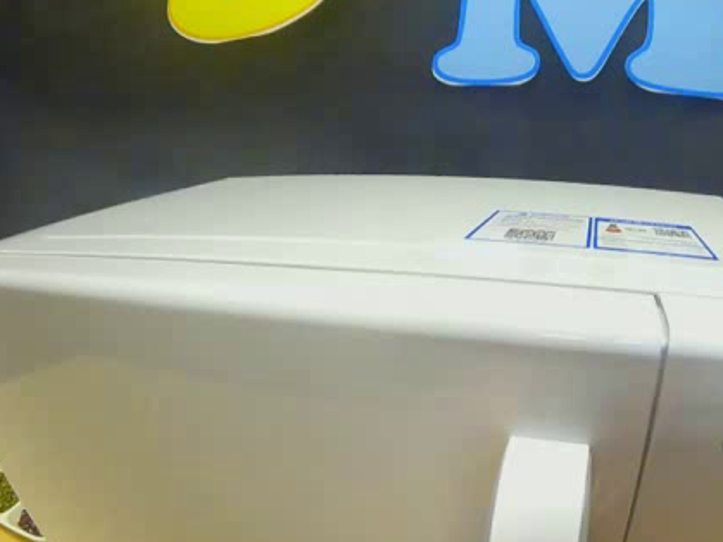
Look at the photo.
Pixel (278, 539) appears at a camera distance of 16.2 centimetres.
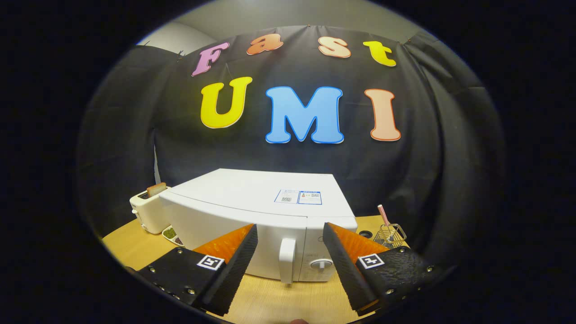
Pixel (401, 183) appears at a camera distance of 55.9 centimetres.
